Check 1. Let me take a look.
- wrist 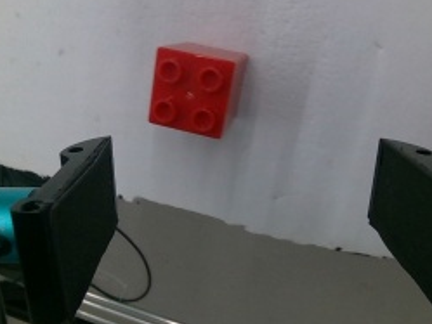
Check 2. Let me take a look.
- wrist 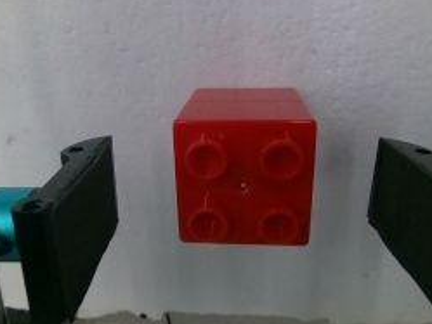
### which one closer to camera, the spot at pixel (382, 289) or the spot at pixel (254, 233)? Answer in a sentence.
Looking at the spot at pixel (382, 289) and the spot at pixel (254, 233), what sits nearer the lens is the spot at pixel (254, 233).

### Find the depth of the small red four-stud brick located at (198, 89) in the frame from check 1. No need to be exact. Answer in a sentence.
The estimated depth of the small red four-stud brick located at (198, 89) in the frame from check 1 from the camera is 14 cm.

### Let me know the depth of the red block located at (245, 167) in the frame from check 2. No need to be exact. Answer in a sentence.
From where the picture was taken, the red block located at (245, 167) in the frame from check 2 is about 8 cm away.

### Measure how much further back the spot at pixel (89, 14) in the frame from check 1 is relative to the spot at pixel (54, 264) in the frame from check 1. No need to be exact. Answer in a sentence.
The distance from the camera to the spot at pixel (89, 14) in the frame from check 1 exceeds that to the spot at pixel (54, 264) in the frame from check 1 by 11 cm.

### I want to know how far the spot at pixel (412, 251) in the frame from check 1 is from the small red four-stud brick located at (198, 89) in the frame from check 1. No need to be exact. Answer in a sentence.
A string stretched from the spot at pixel (412, 251) in the frame from check 1 to the small red four-stud brick located at (198, 89) in the frame from check 1 would measure 9 cm.

